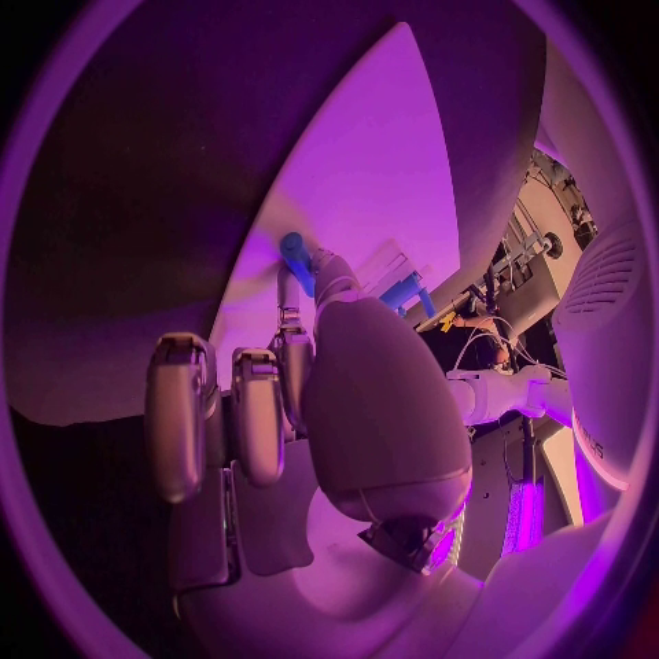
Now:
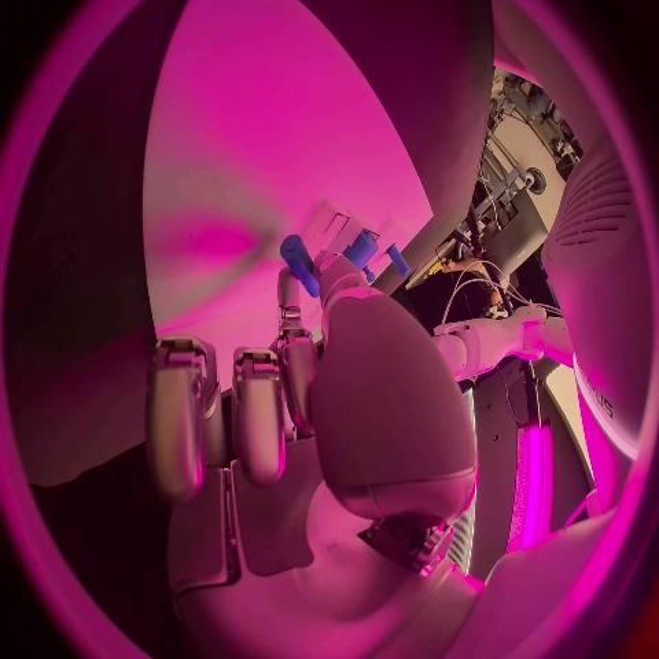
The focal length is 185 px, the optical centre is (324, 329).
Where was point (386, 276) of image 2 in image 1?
[412, 315]
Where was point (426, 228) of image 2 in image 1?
[451, 278]
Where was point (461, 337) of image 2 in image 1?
[471, 384]
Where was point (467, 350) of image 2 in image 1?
[475, 397]
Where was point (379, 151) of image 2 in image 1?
[439, 209]
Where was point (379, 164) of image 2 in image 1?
[436, 219]
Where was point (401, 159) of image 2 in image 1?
[451, 218]
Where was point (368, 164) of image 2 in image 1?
[429, 217]
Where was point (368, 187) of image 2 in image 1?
[423, 235]
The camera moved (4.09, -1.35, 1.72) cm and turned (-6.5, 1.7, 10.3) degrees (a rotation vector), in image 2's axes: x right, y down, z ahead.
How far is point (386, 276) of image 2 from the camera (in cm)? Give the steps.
In image 1: (412, 315)
Lens distortion: too large to triangulate
Depth: about 43.2 cm
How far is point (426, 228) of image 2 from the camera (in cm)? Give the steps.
In image 1: (451, 278)
Lens distortion: too large to triangulate
Depth: about 33.6 cm
